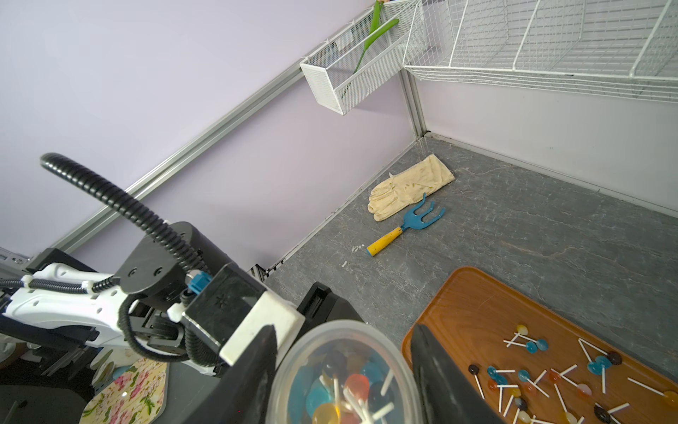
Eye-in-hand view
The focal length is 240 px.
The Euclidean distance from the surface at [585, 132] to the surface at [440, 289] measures 390mm.
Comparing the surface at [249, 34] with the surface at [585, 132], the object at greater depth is the surface at [249, 34].
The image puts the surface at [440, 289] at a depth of 477mm.
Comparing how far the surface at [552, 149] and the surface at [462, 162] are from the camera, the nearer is the surface at [552, 149].
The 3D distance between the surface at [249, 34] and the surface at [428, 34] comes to 411mm.
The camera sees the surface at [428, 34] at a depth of 560mm.
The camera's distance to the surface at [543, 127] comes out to 510mm.
